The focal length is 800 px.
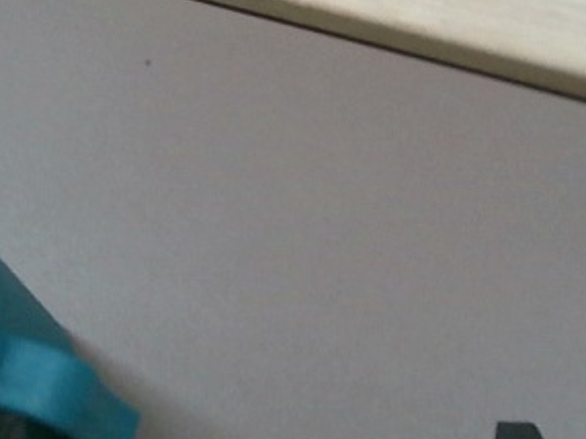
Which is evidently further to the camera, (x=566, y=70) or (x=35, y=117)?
(x=35, y=117)

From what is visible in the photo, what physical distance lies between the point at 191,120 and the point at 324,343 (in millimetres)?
115

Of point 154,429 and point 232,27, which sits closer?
point 154,429

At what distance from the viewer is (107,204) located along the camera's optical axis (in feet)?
1.07

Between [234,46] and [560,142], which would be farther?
[234,46]

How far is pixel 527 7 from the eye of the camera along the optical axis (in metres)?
0.34

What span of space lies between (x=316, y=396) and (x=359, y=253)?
0.06 meters

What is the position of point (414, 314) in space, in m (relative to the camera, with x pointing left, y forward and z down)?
(-0.045, 0.296, 0.035)

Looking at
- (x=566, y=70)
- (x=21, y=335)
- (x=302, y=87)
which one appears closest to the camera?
(x=21, y=335)

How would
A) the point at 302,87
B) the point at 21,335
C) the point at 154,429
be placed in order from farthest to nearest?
the point at 302,87 → the point at 154,429 → the point at 21,335

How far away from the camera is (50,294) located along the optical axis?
0.31 meters

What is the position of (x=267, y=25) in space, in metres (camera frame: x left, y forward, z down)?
(0.012, 0.363, -0.090)

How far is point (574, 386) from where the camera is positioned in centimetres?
27.9

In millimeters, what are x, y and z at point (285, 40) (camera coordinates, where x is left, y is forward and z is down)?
(3, 359, -82)

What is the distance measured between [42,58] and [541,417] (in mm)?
262

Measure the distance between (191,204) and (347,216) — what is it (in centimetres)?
6.3

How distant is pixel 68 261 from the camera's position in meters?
0.32

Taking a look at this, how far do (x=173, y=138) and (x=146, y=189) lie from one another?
0.086 feet

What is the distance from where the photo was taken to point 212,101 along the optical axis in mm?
346

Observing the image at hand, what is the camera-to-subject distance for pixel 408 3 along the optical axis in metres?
0.34

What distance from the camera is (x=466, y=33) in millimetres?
332

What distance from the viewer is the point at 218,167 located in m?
0.33

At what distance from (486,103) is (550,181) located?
0.145 ft
